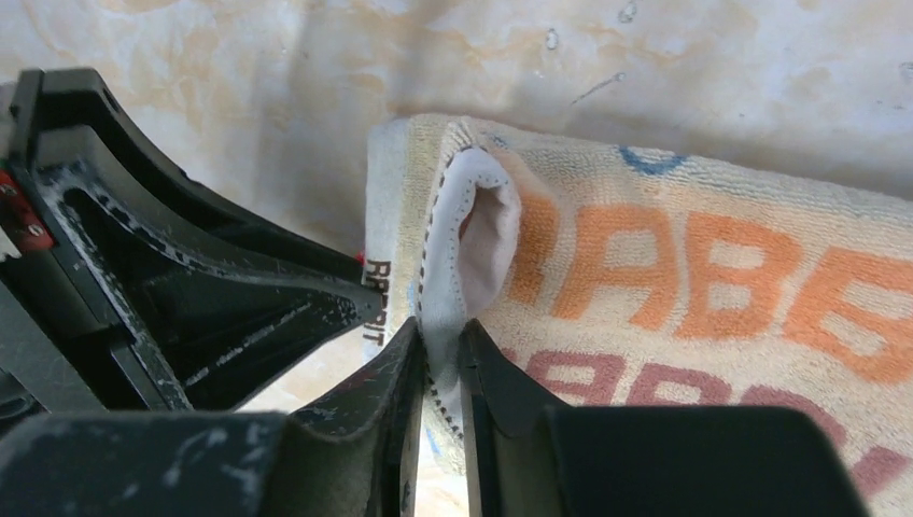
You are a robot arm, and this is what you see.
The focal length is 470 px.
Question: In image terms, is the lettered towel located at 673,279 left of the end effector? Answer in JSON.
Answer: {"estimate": false}

